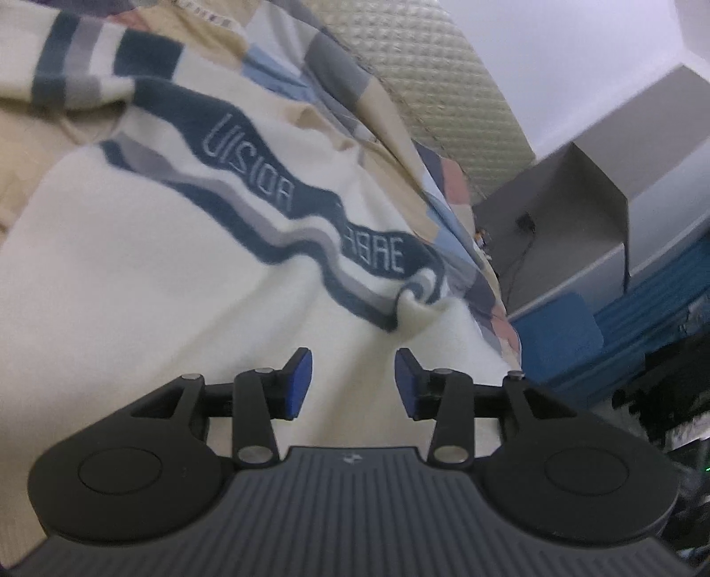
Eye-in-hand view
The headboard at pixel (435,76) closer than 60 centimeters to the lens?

no

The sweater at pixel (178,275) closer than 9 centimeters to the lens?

no

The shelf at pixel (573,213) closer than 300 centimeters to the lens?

yes

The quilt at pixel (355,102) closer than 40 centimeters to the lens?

no

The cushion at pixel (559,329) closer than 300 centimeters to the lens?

yes

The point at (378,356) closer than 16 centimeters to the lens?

no

